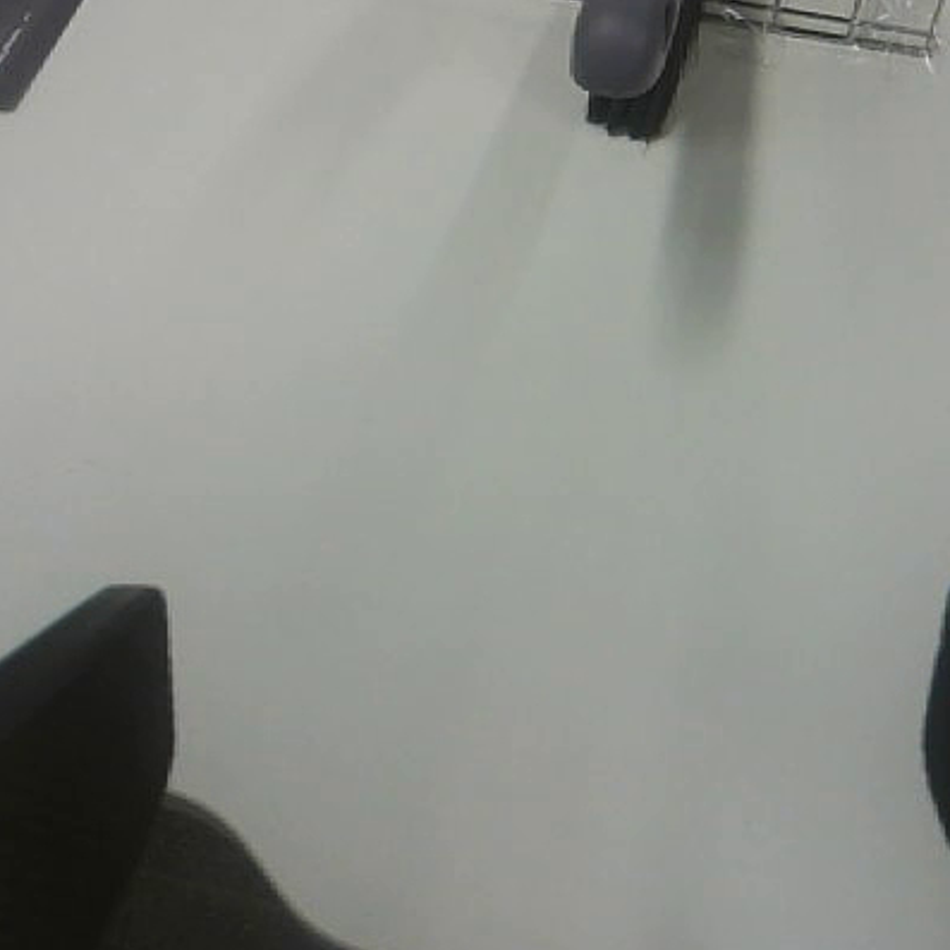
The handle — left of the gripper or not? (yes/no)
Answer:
no
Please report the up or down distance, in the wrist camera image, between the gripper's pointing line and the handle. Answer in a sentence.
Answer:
It's 40 mm up.
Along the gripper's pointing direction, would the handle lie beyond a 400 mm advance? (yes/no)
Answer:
no
